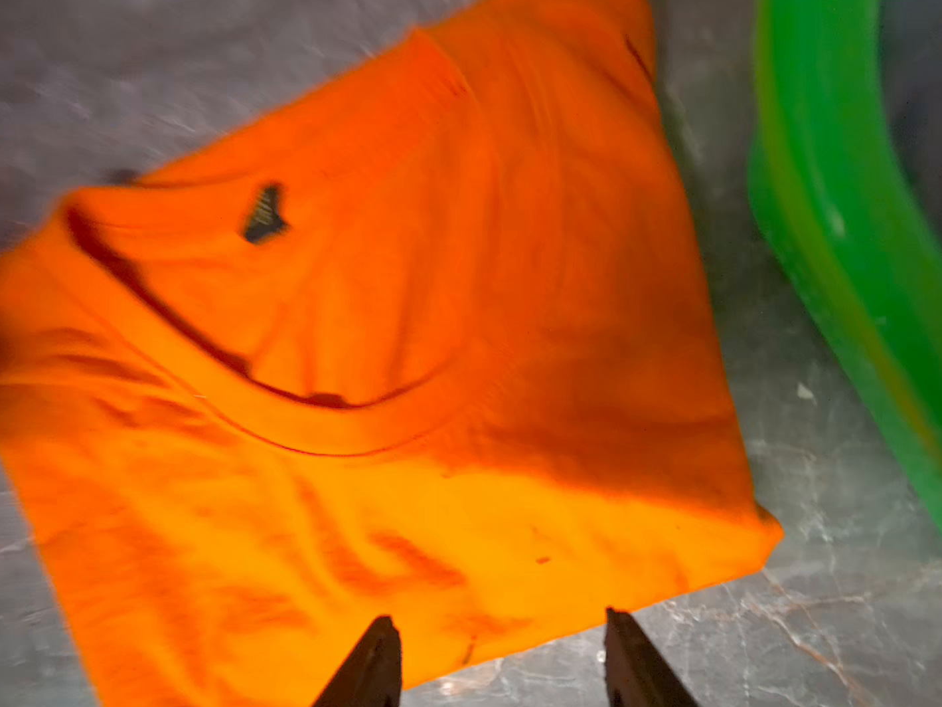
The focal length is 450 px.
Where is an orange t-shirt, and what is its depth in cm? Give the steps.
Position in the image: (341, 363)
Endpoints: (18, 494), (698, 258)
Span in pixels = sqrt((698 - 18)^2 + (494 - 258)^2) = 720 px
True span: about 27.4 cm
Distance = focal length * true span / span in pixels = 450 * 27.4 / 720 = 17.1 cm
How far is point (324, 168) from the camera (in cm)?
15.3
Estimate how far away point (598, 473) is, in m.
0.157
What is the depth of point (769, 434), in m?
0.169
